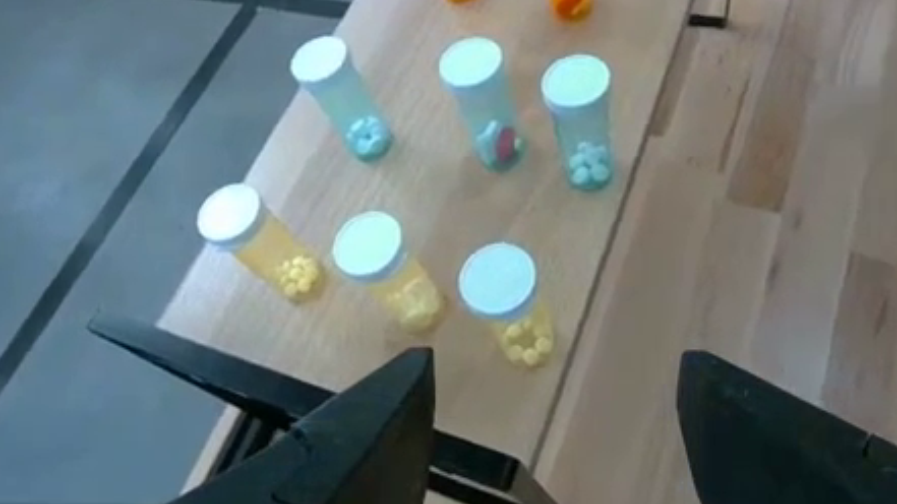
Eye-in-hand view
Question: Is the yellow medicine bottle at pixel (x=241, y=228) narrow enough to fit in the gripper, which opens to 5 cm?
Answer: yep

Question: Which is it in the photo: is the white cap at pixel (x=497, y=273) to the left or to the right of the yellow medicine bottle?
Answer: right

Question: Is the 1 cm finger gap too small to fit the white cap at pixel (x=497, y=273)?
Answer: yep

